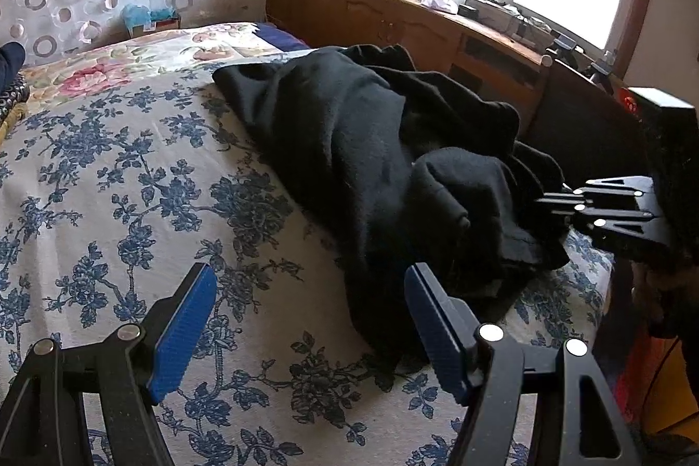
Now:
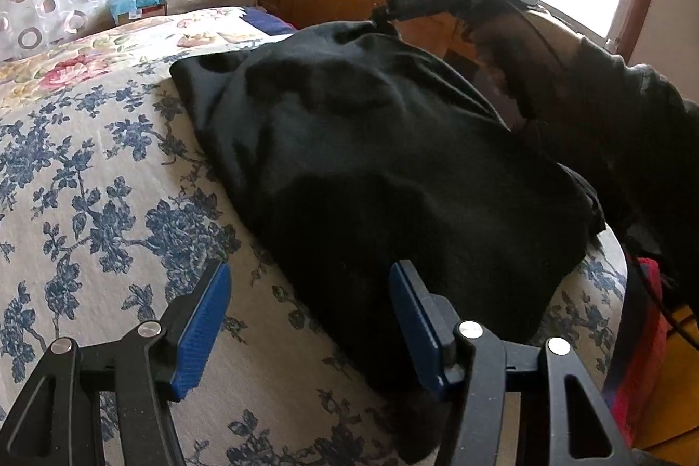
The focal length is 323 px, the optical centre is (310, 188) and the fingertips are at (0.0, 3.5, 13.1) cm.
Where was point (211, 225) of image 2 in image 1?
[268, 196]
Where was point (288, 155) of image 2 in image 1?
[323, 148]
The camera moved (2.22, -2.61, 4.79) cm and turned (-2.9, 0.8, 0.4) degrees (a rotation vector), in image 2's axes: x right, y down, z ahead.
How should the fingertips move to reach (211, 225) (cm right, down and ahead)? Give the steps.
In image 1: (268, 196)
Lens distortion: too large to triangulate
Depth ≈ 17.1 cm
Right of the camera ≈ -5.4 cm
Down from the camera ≈ 2.0 cm
Offset = (right, down, depth) - fingertips = (-5.4, 2.0, 17.1) - (0.0, 3.5, 13.1) = (-5.4, -1.5, 4.0) cm
Between the fingers? no
